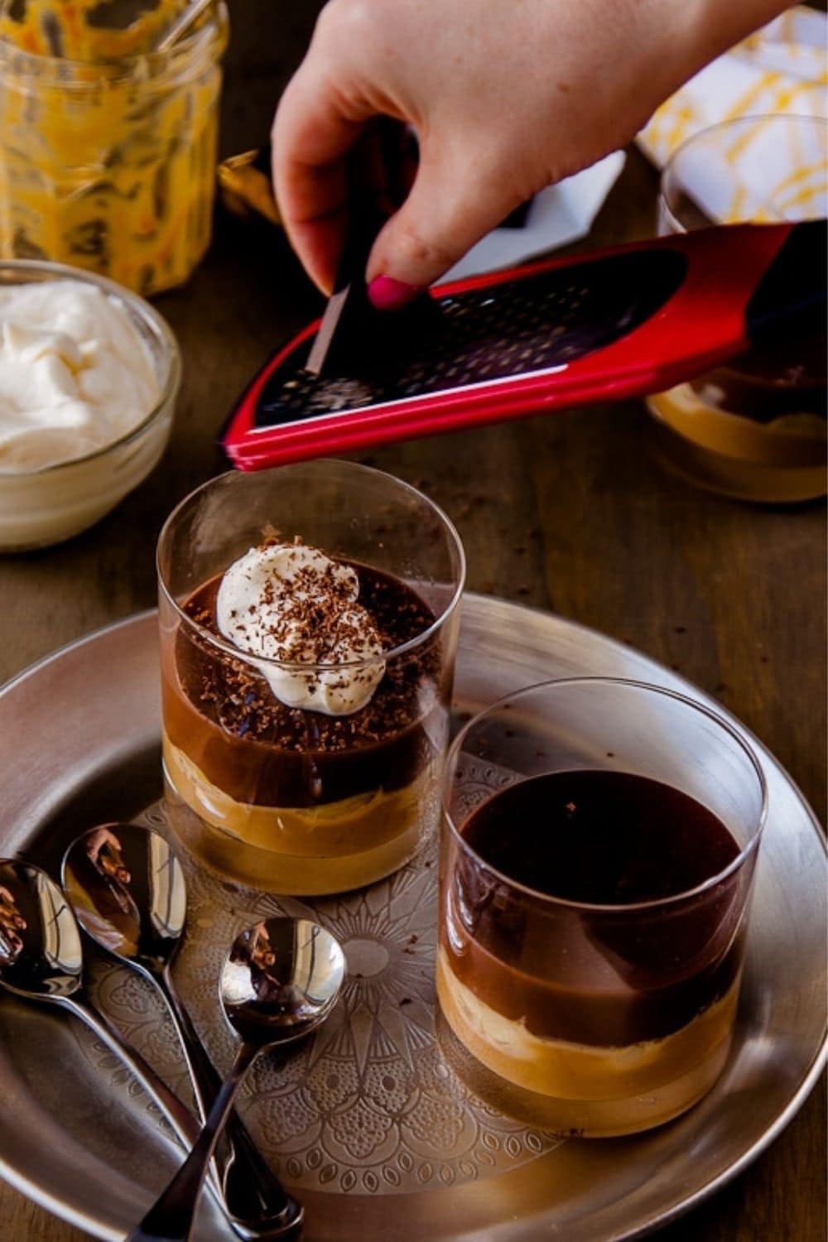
Prompt: the glass dessert cup @ (582, 950) how wide
Response: roughly 7.2cm

Prompt: width of the spoon bowl @ (128, 893)?
Response: roughly 3.0cm

Prompt: If you measured the whipped cream dollop @ (302, 626) with a tape, what would you get along its longest side?
Response: roughly 5.0cm

Prompt: What's the depth of the glass dessert cup @ (582, 950) in this frame?
Response: roughly 52.1cm

